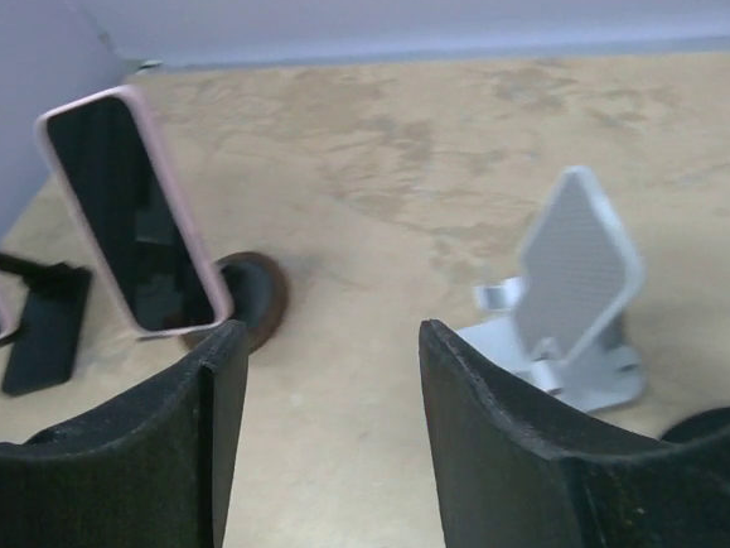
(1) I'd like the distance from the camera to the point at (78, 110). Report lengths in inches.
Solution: about 11.7 inches
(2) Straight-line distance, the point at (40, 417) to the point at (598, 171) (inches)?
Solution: about 17.8 inches
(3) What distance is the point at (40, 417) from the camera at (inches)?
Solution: about 16.4 inches
